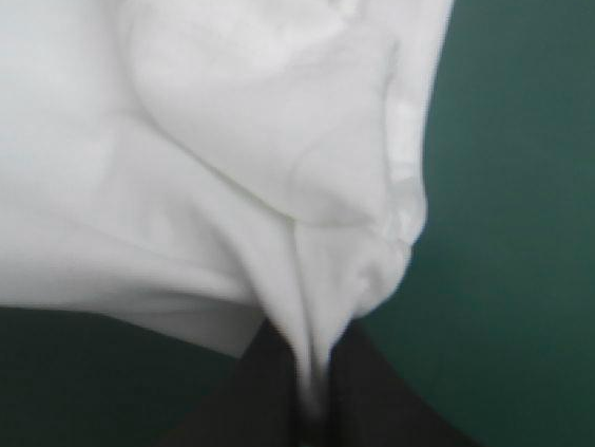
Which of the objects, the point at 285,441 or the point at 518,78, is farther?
the point at 518,78

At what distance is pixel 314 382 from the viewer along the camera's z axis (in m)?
0.103

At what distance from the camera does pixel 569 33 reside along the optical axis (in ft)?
0.497

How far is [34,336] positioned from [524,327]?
0.521 ft

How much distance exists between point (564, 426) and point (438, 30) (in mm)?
137

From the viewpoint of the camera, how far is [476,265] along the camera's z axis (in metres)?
0.167

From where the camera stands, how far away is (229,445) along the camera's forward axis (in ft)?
0.221

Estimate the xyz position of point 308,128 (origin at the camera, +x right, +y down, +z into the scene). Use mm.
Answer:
(3, -26, 141)

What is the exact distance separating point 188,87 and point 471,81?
8.3cm

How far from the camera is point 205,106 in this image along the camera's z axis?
143mm

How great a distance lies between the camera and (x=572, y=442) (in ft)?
0.590

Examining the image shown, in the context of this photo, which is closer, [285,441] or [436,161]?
[285,441]

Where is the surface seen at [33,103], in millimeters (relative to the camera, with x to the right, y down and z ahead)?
(-76, -35, 152)

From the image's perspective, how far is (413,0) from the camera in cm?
14.6

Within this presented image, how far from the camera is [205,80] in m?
0.144
